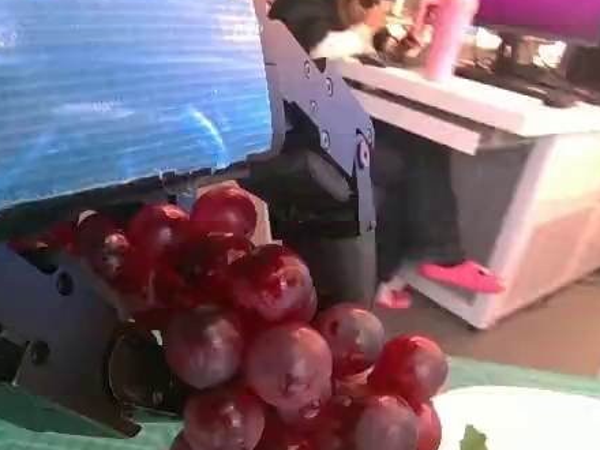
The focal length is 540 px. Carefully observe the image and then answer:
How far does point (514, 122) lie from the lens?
1417mm

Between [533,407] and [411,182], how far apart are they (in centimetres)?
149.6

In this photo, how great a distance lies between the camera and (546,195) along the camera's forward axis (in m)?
1.652

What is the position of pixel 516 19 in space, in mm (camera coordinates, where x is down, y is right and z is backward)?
(-667, 704, -1829)

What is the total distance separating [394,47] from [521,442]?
183.3cm

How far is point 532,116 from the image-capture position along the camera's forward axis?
4.632 feet

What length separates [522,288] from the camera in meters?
1.883

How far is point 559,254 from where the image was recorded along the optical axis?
6.452 ft

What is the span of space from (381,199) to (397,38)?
1.919 feet

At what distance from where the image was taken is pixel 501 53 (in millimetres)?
1980

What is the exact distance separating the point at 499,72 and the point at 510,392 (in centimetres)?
176.6

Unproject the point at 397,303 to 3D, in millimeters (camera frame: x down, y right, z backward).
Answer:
(279, 342, -1888)

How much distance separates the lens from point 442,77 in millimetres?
1649

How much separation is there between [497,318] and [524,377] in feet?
5.062

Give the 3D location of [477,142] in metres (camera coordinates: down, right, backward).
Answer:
(-0.226, 0.493, -1.531)

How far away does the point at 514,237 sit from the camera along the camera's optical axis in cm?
166.5

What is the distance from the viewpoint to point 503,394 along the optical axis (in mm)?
287

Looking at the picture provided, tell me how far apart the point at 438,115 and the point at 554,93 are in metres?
0.375
